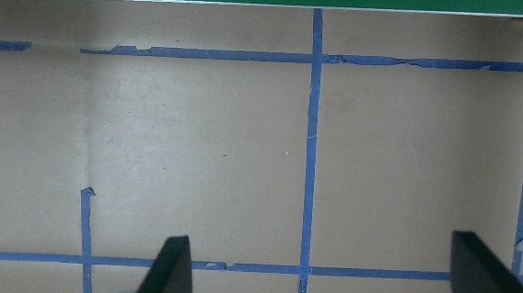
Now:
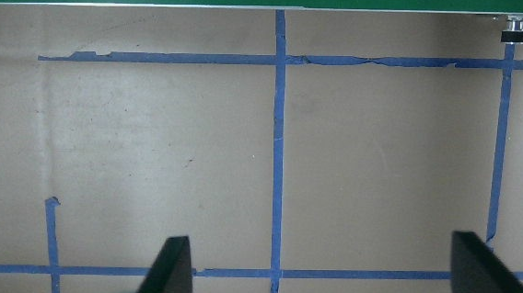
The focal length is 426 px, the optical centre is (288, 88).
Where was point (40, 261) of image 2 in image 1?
[74, 250]
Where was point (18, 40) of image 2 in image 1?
[62, 33]
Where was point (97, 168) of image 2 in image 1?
[133, 160]
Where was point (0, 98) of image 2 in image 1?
[41, 89]
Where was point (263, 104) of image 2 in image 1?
[298, 101]
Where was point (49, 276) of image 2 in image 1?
[81, 265]
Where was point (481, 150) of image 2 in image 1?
[512, 153]
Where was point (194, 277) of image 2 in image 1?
[224, 272]
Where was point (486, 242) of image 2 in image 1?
[514, 244]
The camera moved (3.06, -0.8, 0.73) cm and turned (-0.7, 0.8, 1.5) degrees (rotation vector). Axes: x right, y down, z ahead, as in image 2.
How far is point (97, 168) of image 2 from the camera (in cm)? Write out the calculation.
Same point in image 1: (133, 160)
Lens distortion: small
Corrected for the turn = (133, 160) rotated by (0.7, -0.8, -1.5) degrees = (128, 159)
Parallax in x = 128 - 97 = 31 px
Pixels from centre = 128 - 288 = -160 px
Depth = (focal length × move right - pixels from centre × move ahead) / parallax = (426 × 3.06 - (-160) × 0.73) / 31 = (1303.56 - (-116.8)) / 31 = 1420.36 / 31 = 45.8 cm
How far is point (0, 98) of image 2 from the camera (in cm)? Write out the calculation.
Same point in image 1: (41, 89)
Lens distortion: small
Corrected for the turn = (41, 89) rotated by (0.7, -0.8, -1.5) degrees = (33, 90)
Parallax in x = 33 - 0 = 33 px
Pixels from centre = 33 - 288 = -255 px
Depth = (focal length × move right - pixels from centre × move ahead) / parallax = (426 × 3.06 - (-255) × 0.73) / 33 = (1303.56 - (-186.15)) / 33 = 1489.71 / 33 = 45.1 cm
